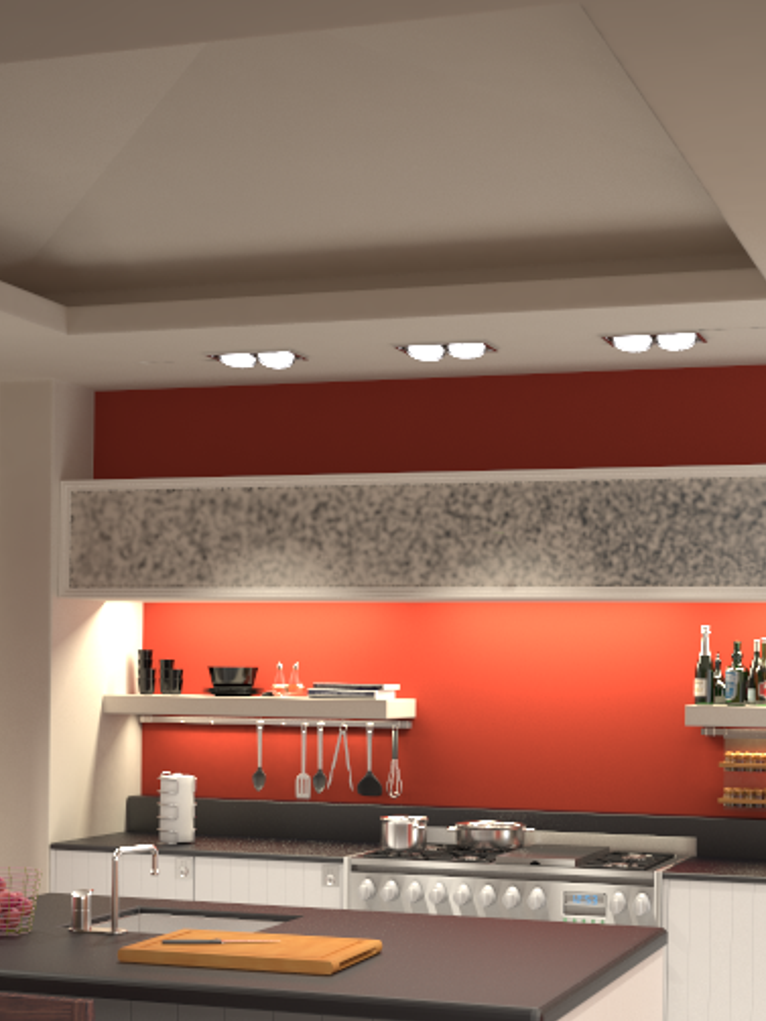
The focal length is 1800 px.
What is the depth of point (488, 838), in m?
7.606
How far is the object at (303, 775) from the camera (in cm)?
824.5
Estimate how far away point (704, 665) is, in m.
7.369
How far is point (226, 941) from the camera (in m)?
4.579
